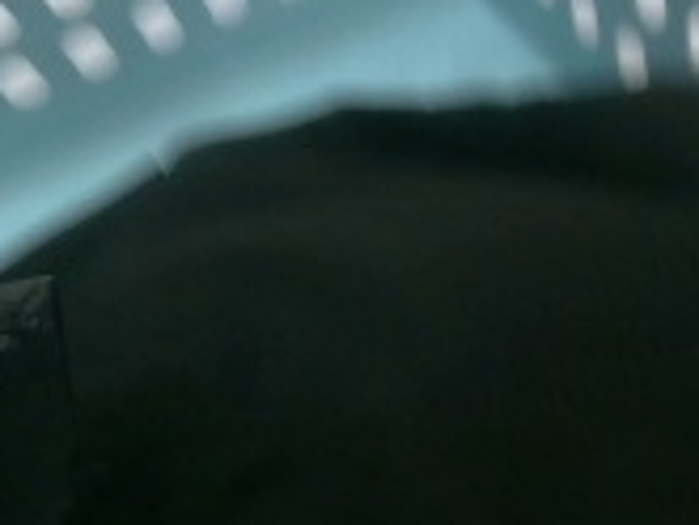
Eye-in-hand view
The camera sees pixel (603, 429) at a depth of 14.6cm.
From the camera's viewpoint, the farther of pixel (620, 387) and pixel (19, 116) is pixel (19, 116).
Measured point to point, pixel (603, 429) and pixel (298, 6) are 11.3cm apart.
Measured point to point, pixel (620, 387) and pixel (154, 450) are 7.8cm apart.
